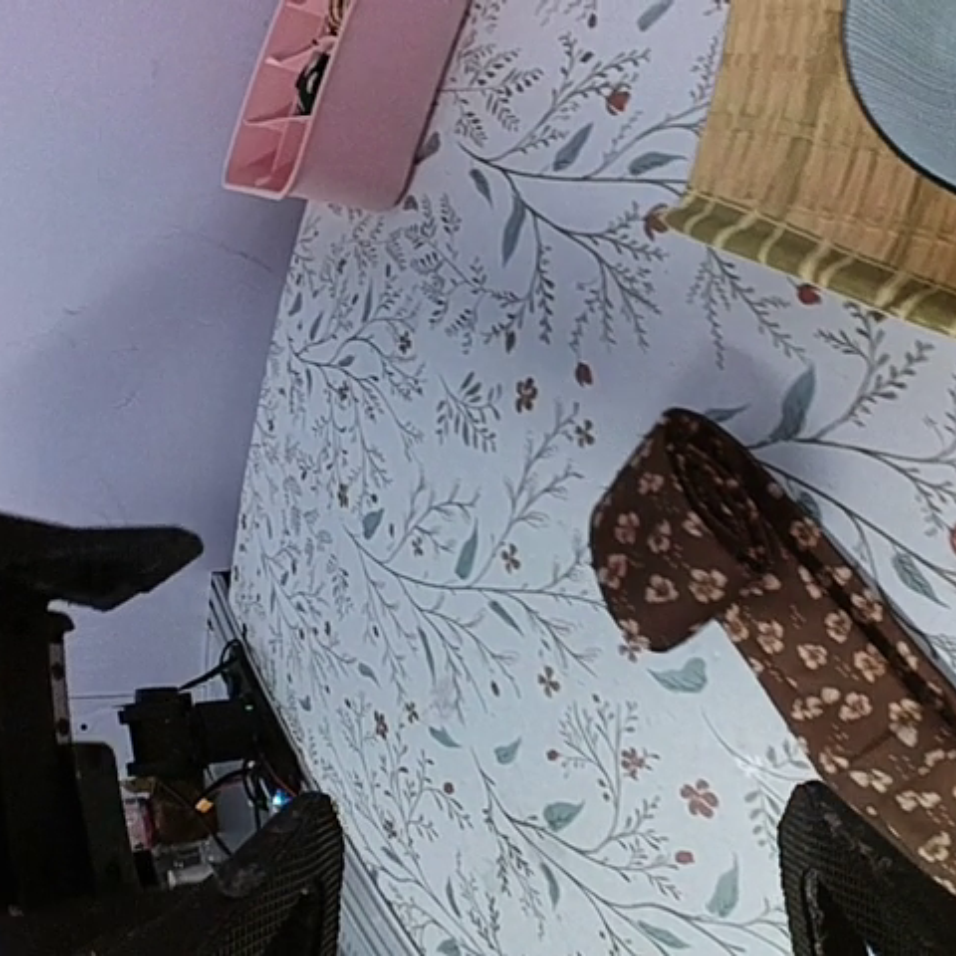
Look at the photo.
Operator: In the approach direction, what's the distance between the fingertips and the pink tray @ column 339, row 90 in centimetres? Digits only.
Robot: 36.5
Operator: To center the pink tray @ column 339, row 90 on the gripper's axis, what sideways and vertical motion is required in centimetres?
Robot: left by 13.0, then up by 14.7
